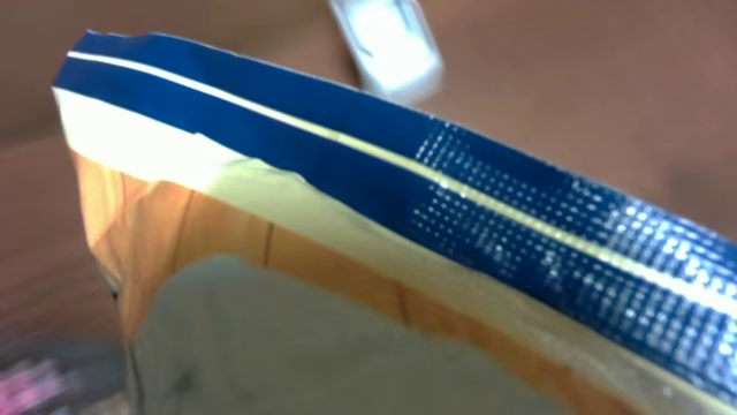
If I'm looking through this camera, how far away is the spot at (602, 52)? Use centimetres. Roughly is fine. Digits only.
54
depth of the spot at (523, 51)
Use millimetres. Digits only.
538
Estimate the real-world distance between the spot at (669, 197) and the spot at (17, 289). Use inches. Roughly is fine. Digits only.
32
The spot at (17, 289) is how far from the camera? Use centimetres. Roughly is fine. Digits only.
44
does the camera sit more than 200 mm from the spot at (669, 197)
Yes.
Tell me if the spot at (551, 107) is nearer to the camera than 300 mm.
No.
